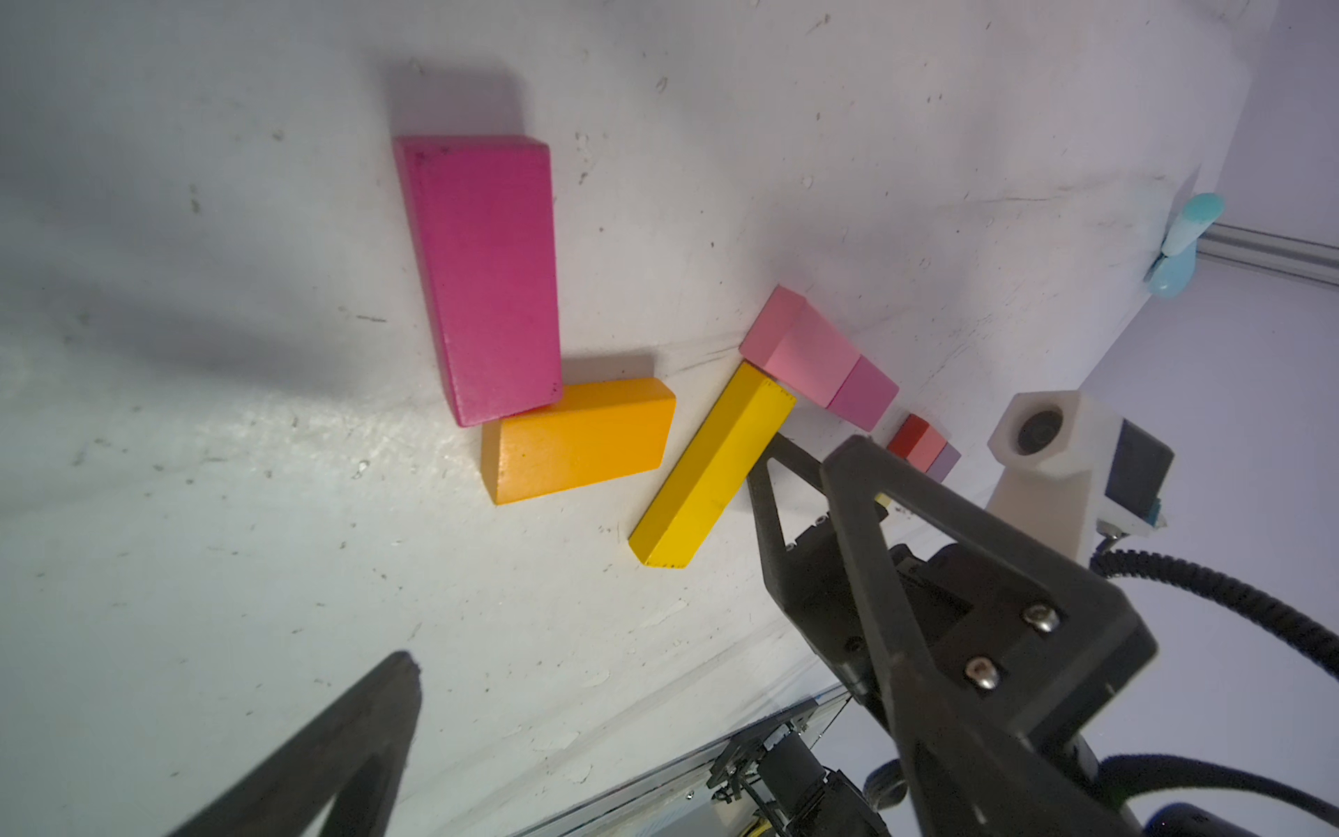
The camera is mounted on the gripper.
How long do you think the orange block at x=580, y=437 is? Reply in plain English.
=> Lengthwise, the orange block at x=580, y=437 comes in at around 6.3 centimeters.
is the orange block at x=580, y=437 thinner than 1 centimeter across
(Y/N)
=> N
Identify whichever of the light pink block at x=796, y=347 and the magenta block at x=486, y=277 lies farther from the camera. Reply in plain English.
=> Between the magenta block at x=486, y=277 and the light pink block at x=796, y=347, the one that lies farther from the camera is the light pink block.
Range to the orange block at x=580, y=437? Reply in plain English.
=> Measured from the camera, the orange block at x=580, y=437 is 14.3 centimeters away.
